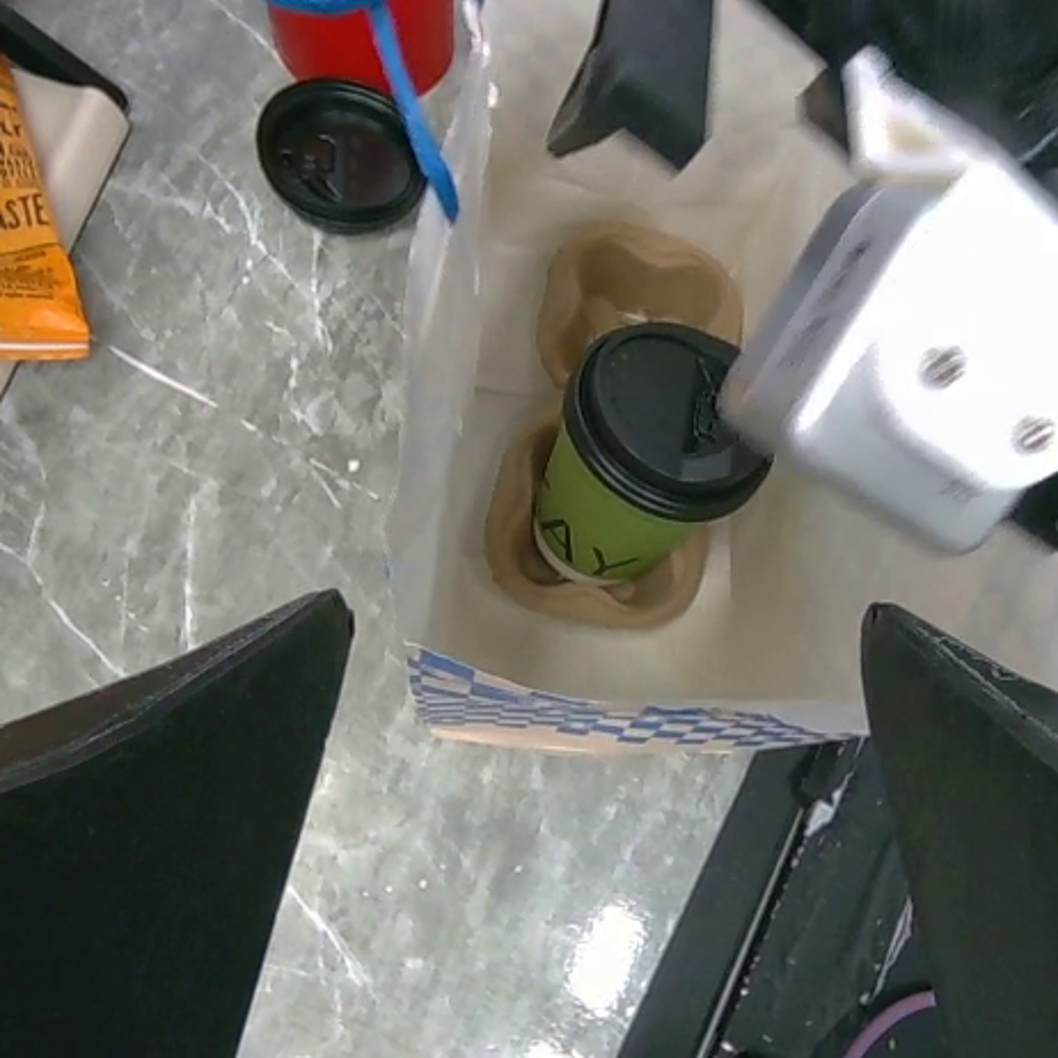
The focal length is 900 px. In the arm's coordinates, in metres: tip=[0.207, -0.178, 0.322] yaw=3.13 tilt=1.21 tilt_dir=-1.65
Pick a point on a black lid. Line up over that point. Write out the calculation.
Black lid: pixel (335, 154)
Going straight down, the gripper lands at: (513, 747)
Offset right in the image ≈ -0.118 m
Offset up in the image ≈ 0.315 m
Image right, in the arm's axes = (cos(yaw), sin(yaw)) = (cos(3.13), sin(3.13)) = (-1.000, 0.012)
Image up, in the arm's axes = (-sin(yaw), cos(yaw)) = (-0.012, -1.000)
Move = offset right * image right + offset up * image up = -0.118 * (-1.000, 0.012) + 0.315 * (-0.012, -1.000) = (0.114, -0.316) m
New position = tip + move = (0.207, -0.178) + (0.114, -0.316) = (0.321, -0.494) m
Distance to move = sqrt(0.114^2 + (-0.316)^2) = 0.336 m
Lined up before the move (within 0.02 m)? 0.336 >= 0.02, so no
